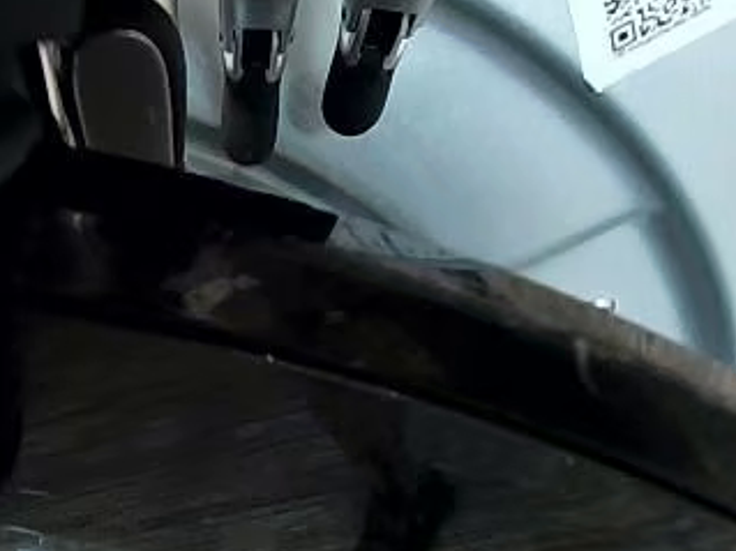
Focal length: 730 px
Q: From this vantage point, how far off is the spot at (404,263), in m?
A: 0.091 m.
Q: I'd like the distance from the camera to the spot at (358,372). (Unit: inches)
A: 3.4 in.
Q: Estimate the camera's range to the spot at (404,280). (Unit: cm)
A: 8.9 cm.
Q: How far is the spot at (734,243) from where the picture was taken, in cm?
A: 22.7 cm.
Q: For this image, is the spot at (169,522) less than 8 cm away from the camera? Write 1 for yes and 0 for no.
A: 0
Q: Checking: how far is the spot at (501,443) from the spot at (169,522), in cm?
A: 6.6 cm.
